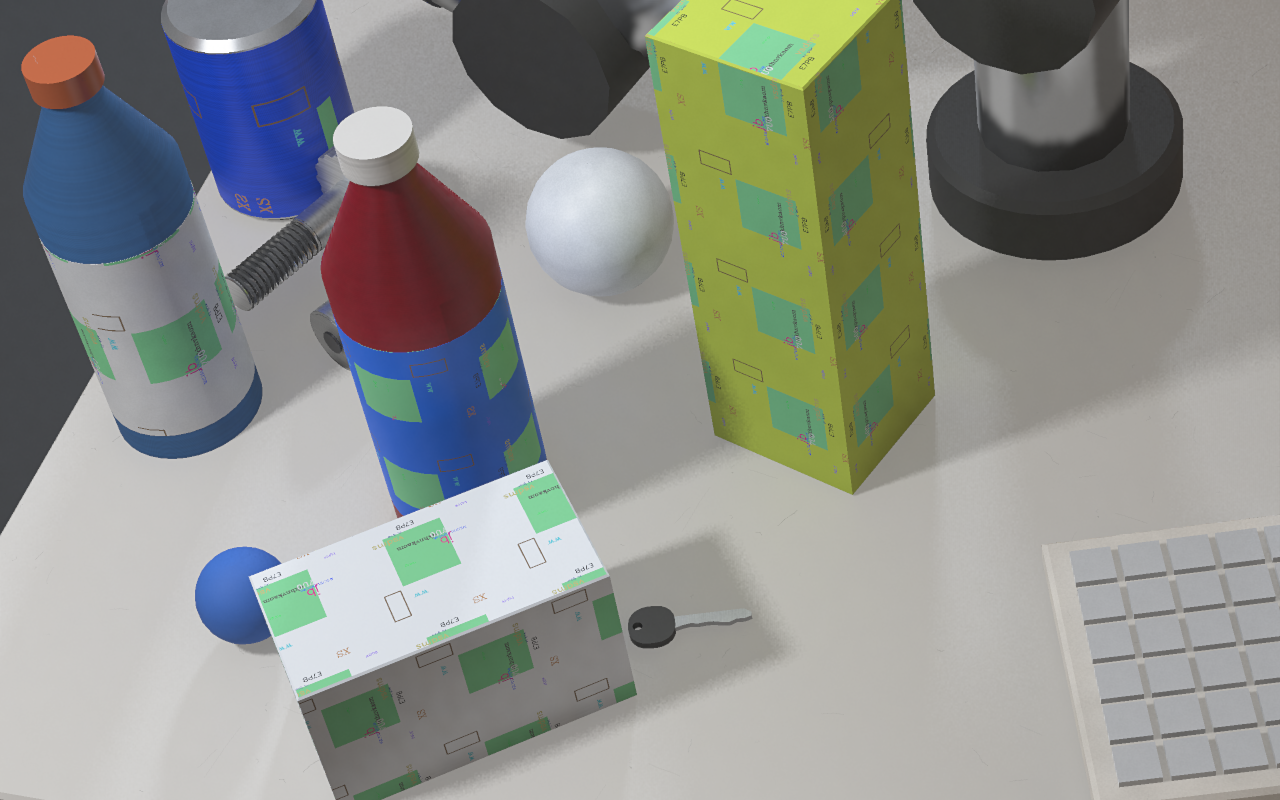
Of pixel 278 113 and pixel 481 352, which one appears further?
pixel 278 113

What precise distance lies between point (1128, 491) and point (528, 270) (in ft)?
0.999

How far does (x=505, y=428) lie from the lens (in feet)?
3.427

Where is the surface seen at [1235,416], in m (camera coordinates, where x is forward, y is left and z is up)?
(1.077, -0.247, -0.007)

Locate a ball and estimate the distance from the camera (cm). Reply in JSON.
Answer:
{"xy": [599, 221], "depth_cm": 113.3}

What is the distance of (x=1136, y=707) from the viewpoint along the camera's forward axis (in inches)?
37.87

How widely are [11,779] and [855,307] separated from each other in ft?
1.261

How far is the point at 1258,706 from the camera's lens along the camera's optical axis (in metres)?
0.958

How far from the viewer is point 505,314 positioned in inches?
40.22

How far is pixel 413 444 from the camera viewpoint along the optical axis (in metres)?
1.036

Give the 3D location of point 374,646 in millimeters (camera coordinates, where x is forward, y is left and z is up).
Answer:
(959, 98, -91)

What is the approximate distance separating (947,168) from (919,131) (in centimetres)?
7.6

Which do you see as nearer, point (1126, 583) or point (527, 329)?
point (1126, 583)

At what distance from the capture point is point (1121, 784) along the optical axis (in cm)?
94.1

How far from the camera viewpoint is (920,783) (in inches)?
38.29

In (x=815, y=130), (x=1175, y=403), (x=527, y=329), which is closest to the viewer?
(x=815, y=130)

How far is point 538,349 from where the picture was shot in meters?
1.163

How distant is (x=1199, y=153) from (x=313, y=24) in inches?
16.17
